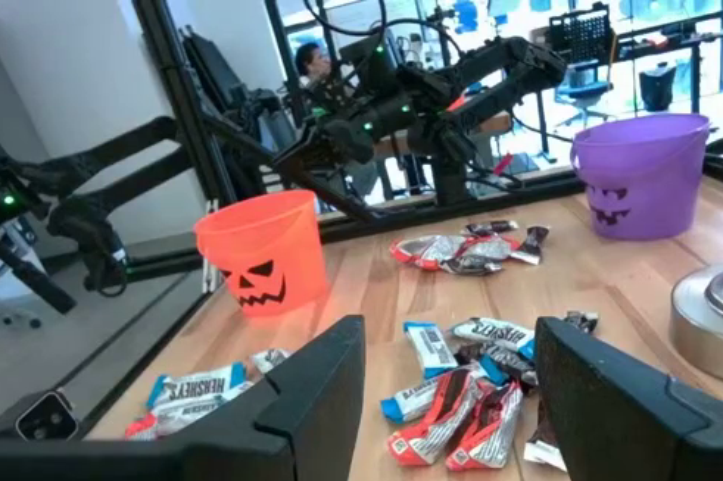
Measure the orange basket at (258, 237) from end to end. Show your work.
Physical size ≈ 12.1 cm
Opposite edges: (215, 266), (320, 244)
Apparent size = √((320 - 215)² + (266 - 244)²) = 107 px
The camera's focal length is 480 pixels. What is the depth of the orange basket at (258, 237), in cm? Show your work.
Distance = focal length × physical size / apparent size = 480 × 12.1 / 107 = 54.3 cm
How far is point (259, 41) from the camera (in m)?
3.733
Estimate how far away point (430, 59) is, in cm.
72.3
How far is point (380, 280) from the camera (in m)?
0.590
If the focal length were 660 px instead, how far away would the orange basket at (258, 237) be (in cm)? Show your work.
Distance = focal length × physical size / apparent size = 660 × 12.1 / 107 = 74.6 cm
